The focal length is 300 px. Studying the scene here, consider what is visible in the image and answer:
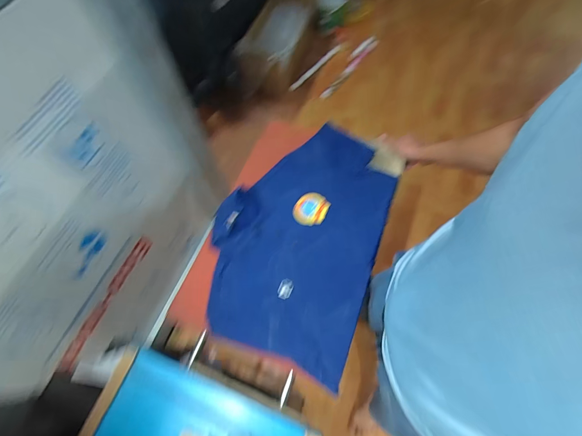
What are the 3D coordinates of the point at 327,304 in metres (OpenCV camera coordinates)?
(0.081, 0.191, 0.665)

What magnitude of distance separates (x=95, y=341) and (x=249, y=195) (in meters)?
0.818

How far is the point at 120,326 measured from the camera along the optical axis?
46.72 inches

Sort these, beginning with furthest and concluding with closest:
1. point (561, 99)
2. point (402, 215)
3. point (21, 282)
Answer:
point (402, 215)
point (21, 282)
point (561, 99)

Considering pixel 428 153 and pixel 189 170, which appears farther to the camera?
pixel 189 170

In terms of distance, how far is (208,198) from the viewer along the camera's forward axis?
1248mm

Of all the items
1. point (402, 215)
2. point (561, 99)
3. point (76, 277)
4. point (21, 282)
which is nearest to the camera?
point (561, 99)

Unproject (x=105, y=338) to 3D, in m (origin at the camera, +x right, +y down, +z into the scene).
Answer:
(-0.696, 0.451, 1.137)

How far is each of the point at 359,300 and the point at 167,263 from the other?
34.54 inches

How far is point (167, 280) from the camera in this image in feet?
4.194

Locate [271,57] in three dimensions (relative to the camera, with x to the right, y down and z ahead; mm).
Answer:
(-107, -871, 1643)

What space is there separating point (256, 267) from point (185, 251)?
27.16 inches

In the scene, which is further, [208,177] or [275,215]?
[208,177]

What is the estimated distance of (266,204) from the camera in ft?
2.495

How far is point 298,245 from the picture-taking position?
726mm

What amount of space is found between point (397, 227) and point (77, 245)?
4.505 ft

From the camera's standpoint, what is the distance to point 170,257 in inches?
49.09

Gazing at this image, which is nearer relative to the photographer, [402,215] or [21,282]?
[21,282]

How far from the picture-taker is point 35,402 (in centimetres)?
65.7

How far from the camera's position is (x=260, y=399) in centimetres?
58.6

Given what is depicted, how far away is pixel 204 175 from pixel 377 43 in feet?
5.268

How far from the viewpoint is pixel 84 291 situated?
2.738 feet

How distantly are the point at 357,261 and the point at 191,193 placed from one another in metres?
0.734
